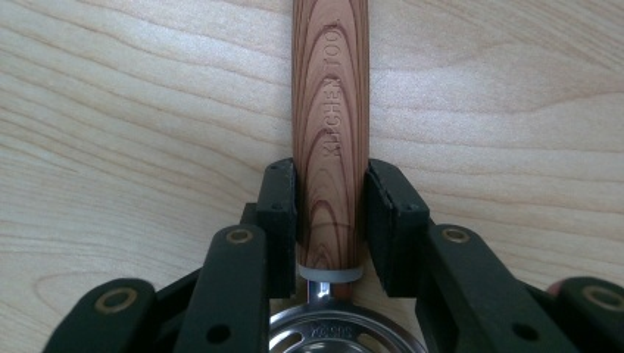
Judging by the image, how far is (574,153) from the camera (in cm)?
11.1

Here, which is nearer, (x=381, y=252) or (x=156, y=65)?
(x=381, y=252)

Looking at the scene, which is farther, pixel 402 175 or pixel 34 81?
pixel 34 81

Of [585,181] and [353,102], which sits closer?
[353,102]

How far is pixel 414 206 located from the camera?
73mm

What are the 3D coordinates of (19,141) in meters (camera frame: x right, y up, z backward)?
(-0.099, 0.012, -0.108)

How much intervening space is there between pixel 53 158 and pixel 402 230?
0.12 metres

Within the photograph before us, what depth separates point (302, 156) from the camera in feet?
0.29

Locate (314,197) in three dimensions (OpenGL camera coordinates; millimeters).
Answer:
(1, -6, -87)

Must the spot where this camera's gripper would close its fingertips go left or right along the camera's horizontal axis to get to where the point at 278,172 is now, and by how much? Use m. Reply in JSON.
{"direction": "left", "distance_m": 0.017}

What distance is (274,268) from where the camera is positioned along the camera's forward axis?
0.08 m

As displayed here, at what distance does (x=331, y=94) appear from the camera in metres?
0.08

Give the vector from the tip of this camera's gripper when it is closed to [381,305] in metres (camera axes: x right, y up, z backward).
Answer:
(0.017, -0.040, -0.003)

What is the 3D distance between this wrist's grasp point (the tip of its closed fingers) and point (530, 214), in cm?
7.0

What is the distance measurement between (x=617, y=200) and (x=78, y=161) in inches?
7.45

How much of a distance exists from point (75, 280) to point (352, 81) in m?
0.12

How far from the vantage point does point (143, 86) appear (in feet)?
0.35

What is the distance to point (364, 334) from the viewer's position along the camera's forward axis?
83mm

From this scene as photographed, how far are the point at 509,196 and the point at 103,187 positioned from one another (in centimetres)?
14.2

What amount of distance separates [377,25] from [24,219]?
139 mm

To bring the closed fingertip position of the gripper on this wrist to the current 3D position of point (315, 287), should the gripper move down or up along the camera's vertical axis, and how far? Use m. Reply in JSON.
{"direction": "down", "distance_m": 0.024}

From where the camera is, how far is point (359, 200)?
0.09m

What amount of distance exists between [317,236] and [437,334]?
3.7 cm

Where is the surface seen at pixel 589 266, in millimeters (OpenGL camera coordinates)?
(101, -33, -115)

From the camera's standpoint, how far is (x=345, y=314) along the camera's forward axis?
84 mm
